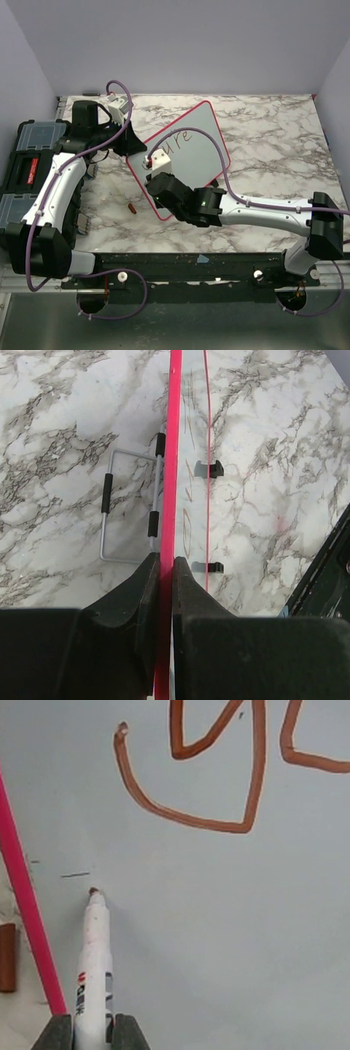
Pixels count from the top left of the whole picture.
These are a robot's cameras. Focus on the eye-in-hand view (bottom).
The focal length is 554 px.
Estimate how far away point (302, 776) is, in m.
0.16
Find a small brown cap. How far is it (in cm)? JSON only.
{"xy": [5, 958], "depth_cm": 33.4}
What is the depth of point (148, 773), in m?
0.15
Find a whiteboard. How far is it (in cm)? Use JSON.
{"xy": [342, 927], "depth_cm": 20.5}
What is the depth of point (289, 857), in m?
0.18
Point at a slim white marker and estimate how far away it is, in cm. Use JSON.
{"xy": [93, 969], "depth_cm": 15.0}
